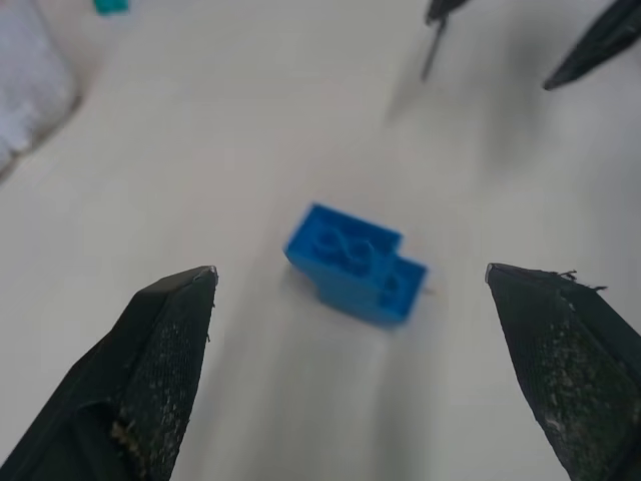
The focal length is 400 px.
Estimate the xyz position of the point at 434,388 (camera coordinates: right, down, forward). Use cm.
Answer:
(5.0, 6.4, 17.3)

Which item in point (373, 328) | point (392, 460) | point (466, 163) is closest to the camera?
point (392, 460)

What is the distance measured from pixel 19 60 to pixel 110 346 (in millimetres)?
292

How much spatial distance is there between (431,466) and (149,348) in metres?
0.136

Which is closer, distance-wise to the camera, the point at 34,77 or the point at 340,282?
the point at 340,282

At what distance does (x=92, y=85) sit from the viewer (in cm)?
32.8

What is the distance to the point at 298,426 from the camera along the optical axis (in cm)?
16.7

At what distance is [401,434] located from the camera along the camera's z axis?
16.4 cm

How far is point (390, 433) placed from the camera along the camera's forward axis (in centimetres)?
16.4

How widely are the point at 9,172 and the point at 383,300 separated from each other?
0.276 meters

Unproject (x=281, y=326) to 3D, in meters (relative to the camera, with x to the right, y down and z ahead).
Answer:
(-0.019, 0.041, 0.194)

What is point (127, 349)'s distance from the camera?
0.207 ft

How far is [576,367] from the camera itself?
6.8cm

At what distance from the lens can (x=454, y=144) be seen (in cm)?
25.7

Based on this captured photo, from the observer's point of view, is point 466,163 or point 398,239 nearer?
point 398,239

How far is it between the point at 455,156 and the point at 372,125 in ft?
0.197

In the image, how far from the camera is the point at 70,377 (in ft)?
0.199

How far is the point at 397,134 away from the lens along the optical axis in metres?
0.265

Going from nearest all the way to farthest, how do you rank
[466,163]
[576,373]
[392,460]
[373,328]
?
[576,373], [392,460], [373,328], [466,163]

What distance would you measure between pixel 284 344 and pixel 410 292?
0.064 meters

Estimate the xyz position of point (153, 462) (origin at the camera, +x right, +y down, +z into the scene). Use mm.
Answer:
(-28, 37, 65)

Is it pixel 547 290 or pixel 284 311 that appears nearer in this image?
pixel 547 290
